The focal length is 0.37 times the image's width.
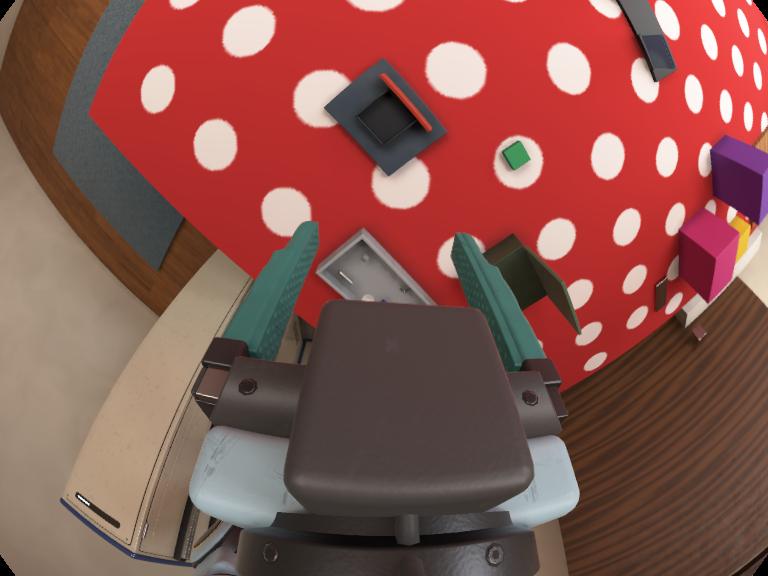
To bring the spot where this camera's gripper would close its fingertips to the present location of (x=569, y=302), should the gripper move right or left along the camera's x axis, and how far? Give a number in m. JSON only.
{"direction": "right", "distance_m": 0.329}

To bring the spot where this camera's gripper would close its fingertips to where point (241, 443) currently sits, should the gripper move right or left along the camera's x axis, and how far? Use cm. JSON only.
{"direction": "left", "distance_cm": 2.9}

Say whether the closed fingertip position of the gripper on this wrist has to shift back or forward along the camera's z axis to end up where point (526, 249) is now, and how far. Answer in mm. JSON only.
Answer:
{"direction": "forward", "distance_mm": 346}

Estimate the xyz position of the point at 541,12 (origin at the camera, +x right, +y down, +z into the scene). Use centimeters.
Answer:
(29.8, -52.2, 28.7)

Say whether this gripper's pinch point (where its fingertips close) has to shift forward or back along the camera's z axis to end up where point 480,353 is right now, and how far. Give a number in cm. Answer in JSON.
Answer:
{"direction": "back", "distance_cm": 12.4}

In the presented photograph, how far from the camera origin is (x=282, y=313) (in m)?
0.104

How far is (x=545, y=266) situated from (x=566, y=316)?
147mm

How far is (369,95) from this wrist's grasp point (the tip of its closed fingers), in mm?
390

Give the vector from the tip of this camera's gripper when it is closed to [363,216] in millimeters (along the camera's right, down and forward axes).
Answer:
(-43, -116, 395)

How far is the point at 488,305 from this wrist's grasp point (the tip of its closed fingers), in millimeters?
79

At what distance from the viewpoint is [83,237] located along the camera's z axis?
1.340 m

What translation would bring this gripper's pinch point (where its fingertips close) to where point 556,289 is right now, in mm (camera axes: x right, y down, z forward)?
(321, 32, 293)

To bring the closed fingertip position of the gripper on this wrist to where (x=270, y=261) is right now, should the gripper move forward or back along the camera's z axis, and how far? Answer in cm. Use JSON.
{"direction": "back", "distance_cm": 4.7}

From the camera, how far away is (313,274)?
0.644m

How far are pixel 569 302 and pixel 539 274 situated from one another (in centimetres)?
12.1

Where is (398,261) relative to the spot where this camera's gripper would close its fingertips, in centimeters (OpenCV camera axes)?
(3.1, -2.9, 45.7)

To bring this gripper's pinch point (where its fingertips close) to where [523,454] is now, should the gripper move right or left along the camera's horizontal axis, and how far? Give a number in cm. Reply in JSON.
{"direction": "right", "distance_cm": 1.6}

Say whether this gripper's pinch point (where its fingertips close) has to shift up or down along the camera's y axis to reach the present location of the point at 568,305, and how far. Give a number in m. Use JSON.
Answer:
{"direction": "down", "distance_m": 0.061}

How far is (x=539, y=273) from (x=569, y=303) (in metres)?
0.116

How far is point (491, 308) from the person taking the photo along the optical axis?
10.6cm
